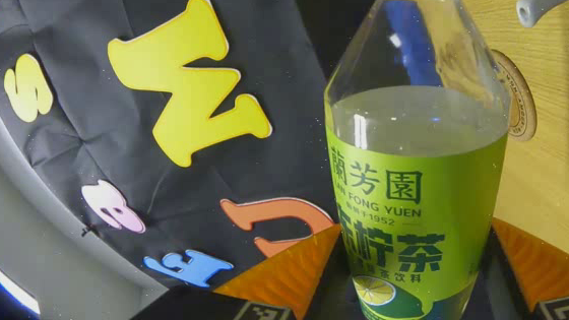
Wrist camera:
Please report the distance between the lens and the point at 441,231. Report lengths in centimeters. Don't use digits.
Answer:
Nine centimetres
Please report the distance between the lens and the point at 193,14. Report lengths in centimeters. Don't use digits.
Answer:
Fifty-nine centimetres
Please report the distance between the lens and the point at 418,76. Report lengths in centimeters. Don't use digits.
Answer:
Eight centimetres
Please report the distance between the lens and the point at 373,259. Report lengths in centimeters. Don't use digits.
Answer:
Eleven centimetres
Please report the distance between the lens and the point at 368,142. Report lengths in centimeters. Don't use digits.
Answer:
Nine centimetres
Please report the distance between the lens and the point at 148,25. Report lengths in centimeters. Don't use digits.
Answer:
Sixty-one centimetres
